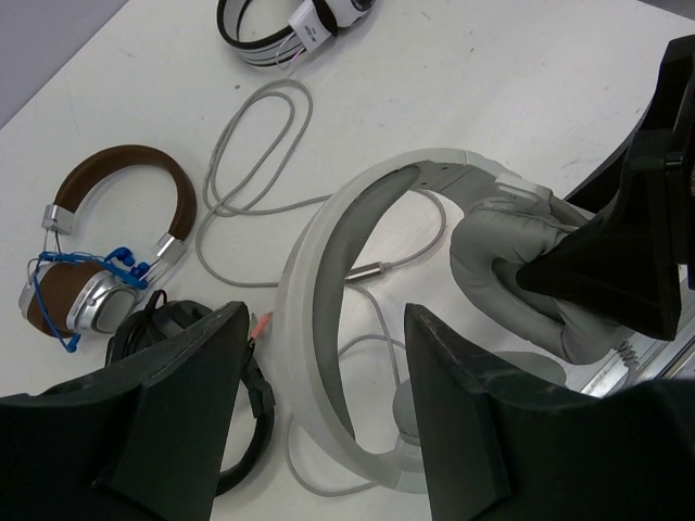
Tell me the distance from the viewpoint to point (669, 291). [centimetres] I'd estimate 18 centimetres.
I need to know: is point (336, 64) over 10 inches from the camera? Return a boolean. true
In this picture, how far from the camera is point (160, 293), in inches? Roughly 16 inches from the viewpoint.
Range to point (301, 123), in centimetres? Close to 47 centimetres.
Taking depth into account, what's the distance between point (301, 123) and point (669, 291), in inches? I'd say 15 inches.
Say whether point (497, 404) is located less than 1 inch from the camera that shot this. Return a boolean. false
